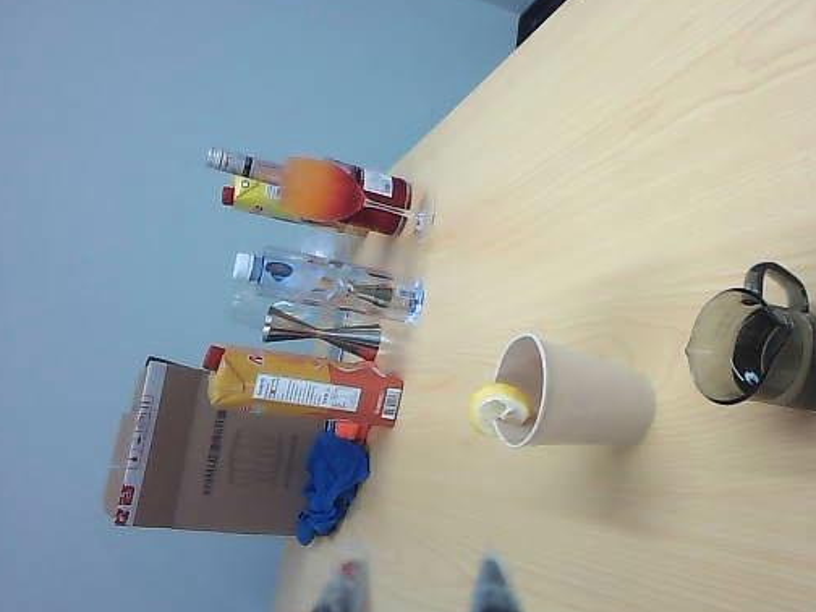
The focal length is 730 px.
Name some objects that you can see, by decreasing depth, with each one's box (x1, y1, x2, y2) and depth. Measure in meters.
- cardboard box: [105, 358, 325, 536]; 1.166 m
- metal jigger: [262, 304, 382, 361]; 1.117 m
- blue cloth: [296, 432, 369, 546]; 1.060 m
- wine glass: [282, 157, 434, 238]; 0.952 m
- clear plastic water bottle: [233, 248, 424, 324]; 0.949 m
- beige cup: [495, 334, 656, 447]; 0.472 m

